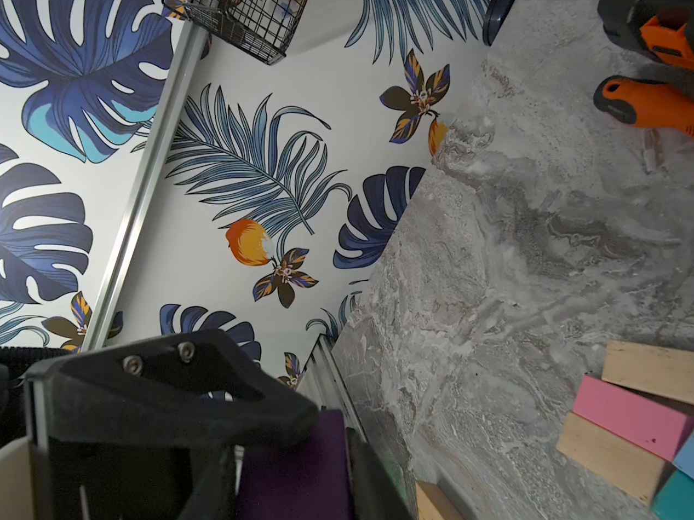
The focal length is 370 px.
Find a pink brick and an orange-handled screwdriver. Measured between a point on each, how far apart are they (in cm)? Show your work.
Pink brick: at (619, 410), depth ≈ 25.3 cm
Orange-handled screwdriver: at (644, 103), depth ≈ 28.7 cm
Gap across the image ≈ 21.7 cm
Depth gap = 28.7 - 25.3 = 3.4 cm
Total distance = √(gap across the image² + depth gap²) = √(21.7² + 3.4²) = 22.0 cm
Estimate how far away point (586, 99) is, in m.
0.368
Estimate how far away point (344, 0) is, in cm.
53.8
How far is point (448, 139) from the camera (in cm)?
55.5
